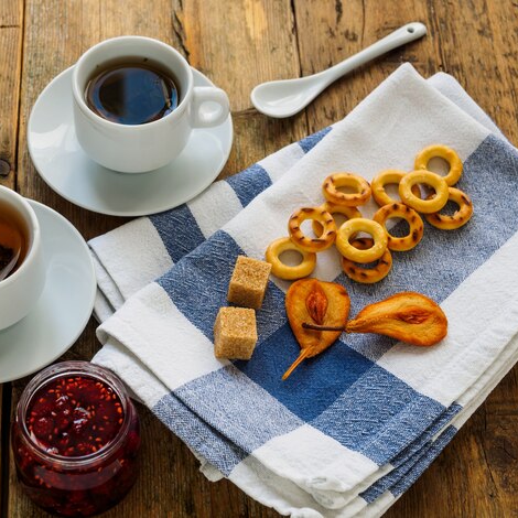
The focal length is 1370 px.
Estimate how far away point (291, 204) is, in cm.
90.4
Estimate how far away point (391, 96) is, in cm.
93.6
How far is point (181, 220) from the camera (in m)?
0.90
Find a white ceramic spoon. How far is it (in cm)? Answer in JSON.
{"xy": [315, 84], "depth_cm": 98.2}
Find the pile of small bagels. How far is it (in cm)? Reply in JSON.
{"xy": [374, 226], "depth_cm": 88.4}
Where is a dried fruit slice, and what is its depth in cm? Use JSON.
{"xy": [398, 320], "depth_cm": 85.3}
